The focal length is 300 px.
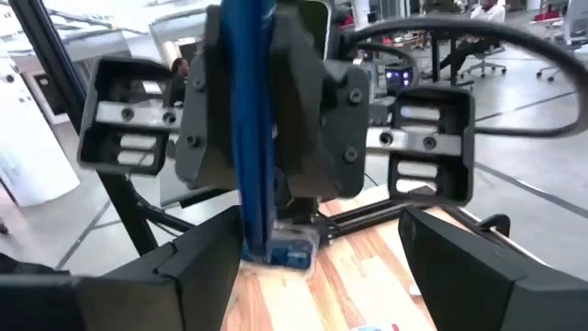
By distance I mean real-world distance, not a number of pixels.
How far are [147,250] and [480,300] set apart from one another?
73.8 centimetres

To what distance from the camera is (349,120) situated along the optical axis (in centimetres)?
13.0

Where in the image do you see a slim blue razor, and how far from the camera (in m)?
(252,129), 0.085 m

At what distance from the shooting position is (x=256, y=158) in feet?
0.299

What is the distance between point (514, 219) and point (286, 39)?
255.9cm

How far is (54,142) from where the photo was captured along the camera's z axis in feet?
13.606

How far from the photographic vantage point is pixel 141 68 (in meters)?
0.152

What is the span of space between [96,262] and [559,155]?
4.219m

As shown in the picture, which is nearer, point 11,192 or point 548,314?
point 548,314

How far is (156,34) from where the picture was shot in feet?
15.650

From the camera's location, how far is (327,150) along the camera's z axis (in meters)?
0.125

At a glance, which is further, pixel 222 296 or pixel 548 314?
pixel 222 296

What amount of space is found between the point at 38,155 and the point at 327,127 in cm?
508.0

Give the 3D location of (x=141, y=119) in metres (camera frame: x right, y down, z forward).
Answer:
(-0.076, -0.023, 0.147)

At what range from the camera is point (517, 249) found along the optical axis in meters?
0.596

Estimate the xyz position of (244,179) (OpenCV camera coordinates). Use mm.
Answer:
(-16, 4, 95)

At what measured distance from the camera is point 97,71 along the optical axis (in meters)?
0.146

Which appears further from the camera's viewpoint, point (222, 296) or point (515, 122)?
point (515, 122)
